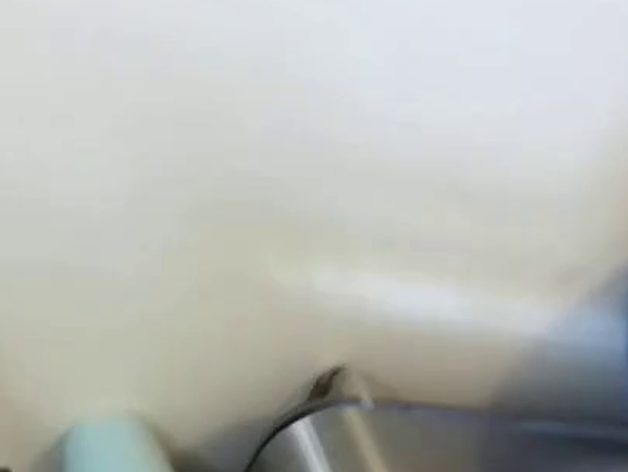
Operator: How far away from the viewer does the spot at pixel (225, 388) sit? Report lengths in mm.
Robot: About 669 millimetres from the camera.
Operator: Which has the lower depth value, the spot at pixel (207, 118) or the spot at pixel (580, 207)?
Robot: Pretty sure it's the spot at pixel (207, 118).
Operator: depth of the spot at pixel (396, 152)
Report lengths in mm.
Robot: That's 613 millimetres.
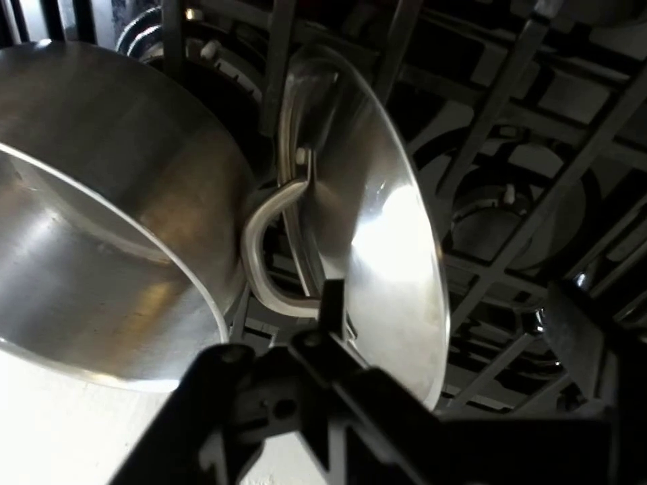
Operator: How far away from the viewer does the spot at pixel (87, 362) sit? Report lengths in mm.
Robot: About 316 millimetres from the camera.
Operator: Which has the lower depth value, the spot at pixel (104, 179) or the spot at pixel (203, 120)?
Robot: Pretty sure it's the spot at pixel (104, 179).
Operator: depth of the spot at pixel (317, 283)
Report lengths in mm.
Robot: That's 267 millimetres.
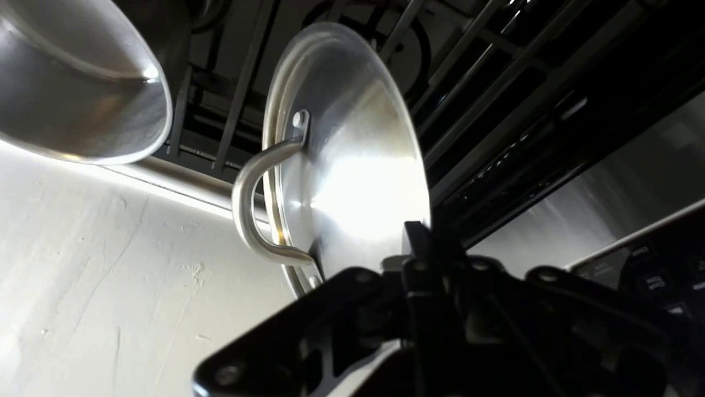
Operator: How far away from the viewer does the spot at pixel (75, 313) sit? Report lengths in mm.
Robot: About 432 millimetres from the camera.
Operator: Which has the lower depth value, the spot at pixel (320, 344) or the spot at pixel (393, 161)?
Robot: Pretty sure it's the spot at pixel (320, 344).
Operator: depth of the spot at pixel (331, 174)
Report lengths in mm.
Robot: That's 229 millimetres.
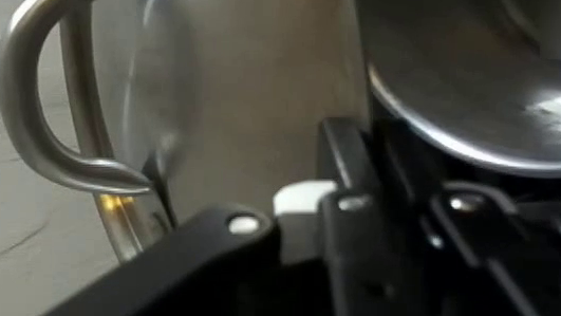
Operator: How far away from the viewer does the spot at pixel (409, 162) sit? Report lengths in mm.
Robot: About 149 millimetres from the camera.
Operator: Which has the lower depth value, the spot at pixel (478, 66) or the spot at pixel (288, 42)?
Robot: Pretty sure it's the spot at pixel (288, 42).
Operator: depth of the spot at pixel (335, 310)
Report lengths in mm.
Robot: That's 97 millimetres.
